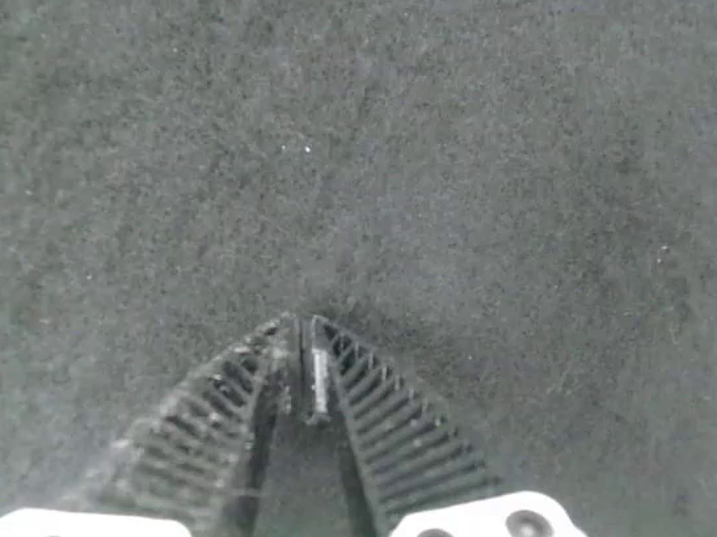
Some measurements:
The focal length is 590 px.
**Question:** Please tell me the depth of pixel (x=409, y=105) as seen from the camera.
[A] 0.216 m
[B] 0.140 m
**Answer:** B

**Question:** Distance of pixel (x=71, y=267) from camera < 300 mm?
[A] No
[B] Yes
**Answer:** B

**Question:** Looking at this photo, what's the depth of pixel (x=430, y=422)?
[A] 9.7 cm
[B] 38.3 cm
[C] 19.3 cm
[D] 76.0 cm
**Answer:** A

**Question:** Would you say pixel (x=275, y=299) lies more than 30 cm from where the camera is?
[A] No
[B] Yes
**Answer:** A

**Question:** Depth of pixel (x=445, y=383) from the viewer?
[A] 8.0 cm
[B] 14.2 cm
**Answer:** B

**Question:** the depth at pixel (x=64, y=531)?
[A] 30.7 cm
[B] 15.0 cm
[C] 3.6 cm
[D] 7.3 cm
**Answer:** D

